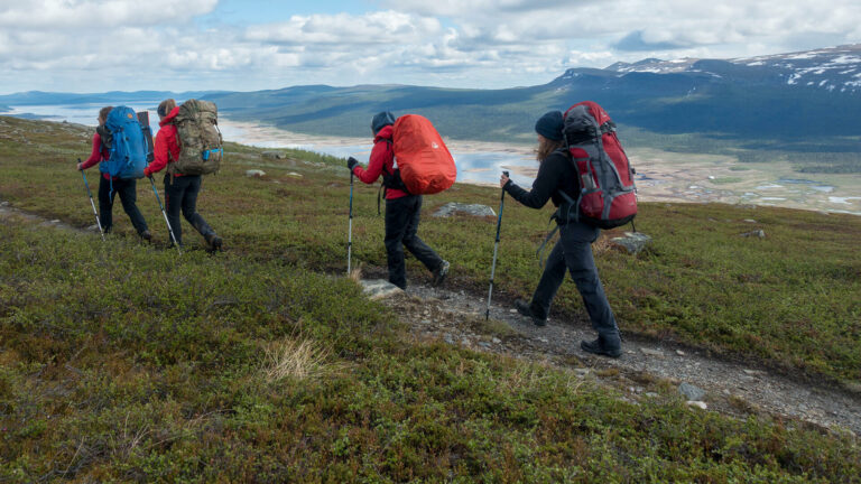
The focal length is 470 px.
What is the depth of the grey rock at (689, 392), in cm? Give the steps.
Endpoints: (677, 387), (704, 396)
Actual size ≈ 39.2 cm
Apparent size = √((704 - 677)² + (396 - 387)²) = 28 px
Depth = focal length × actual size / apparent size = 470 × 39.2 / 28 = 658.0 cm
